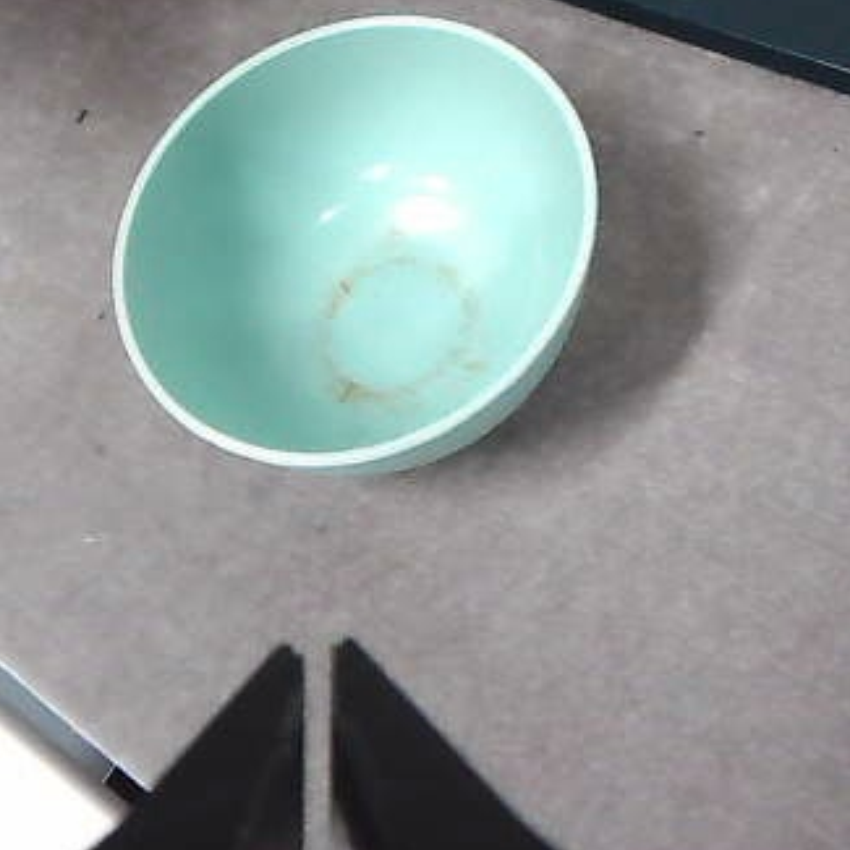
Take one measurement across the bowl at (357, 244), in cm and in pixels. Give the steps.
Physical size ≈ 11.5 cm
Edge pixels: (116, 244), (595, 244)
Size in pixels = 595 − 116 = 479 px
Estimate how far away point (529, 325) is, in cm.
29.3
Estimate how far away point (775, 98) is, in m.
0.316
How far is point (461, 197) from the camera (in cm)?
31.5
